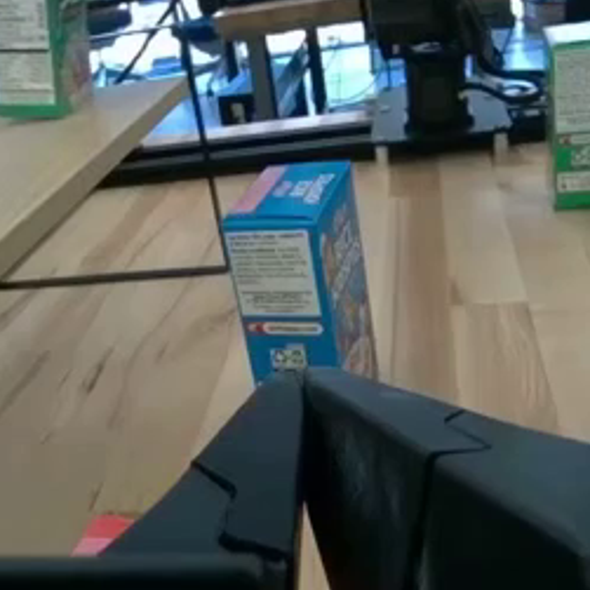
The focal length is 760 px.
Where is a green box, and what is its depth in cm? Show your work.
Location: (586, 41)
Endpoints: (584, 22), (584, 205)
Apparent span = 205 - 22 = 183 px
True span ≈ 12.8 cm
Distance from the camera = focal length × true span / apparent span = 760 × 12.8 / 183 = 53.2 cm
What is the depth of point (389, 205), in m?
0.63
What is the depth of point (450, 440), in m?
0.07
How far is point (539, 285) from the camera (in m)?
0.47
